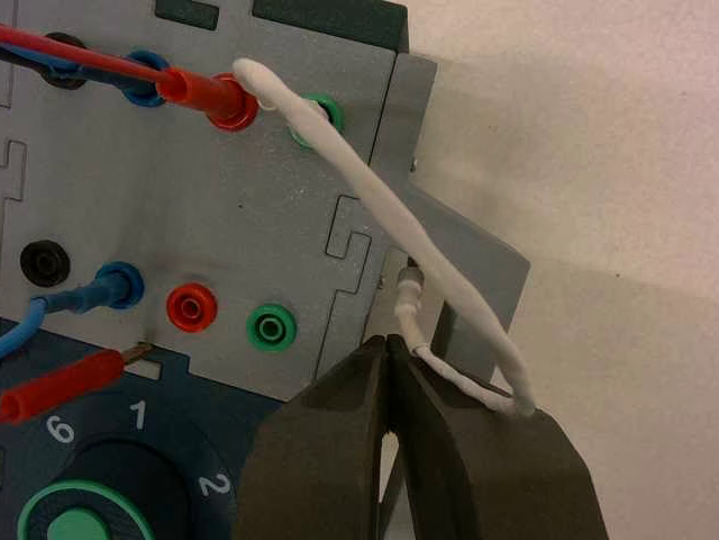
Give me the range from the camera to point (601, 82). Roughly is fine. Tell me briefly.
Answer: It's 14 cm away.
What's the distance between point (256, 23) and point (689, 376)? Roughly is fine. Tell me briefly.
Answer: Roughly 16 cm.
Give me the direct distance from point (211, 348) to point (375, 280). Roughly is fine. Tell me briefly.
Answer: Estimated: 5 cm.
which one is more distant point (256, 23) or point (694, 384)
Tell me briefly.
Answer: Point (694, 384) is more distant.
Point (482, 81) is how far from point (601, 82)? Roughly is fine. Tell me briefly.
Answer: Around 3 cm.
does point (689, 376) exceed 9 cm in distance from the camera
Answer: yes
